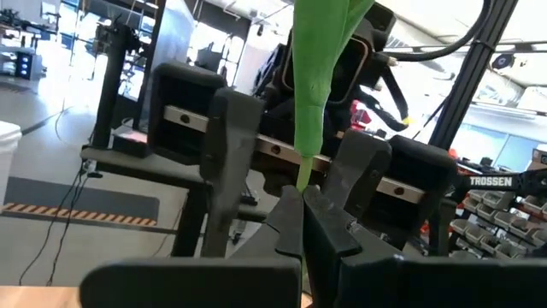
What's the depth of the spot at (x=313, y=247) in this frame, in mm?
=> Depth: 83 mm.
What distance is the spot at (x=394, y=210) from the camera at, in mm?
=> Around 174 mm.
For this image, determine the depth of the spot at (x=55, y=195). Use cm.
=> Roughly 199.5 cm.
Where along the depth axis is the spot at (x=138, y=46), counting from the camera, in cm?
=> It's about 82.1 cm away.
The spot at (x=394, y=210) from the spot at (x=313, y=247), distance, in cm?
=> 11.1 cm
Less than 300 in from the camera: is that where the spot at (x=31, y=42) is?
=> yep
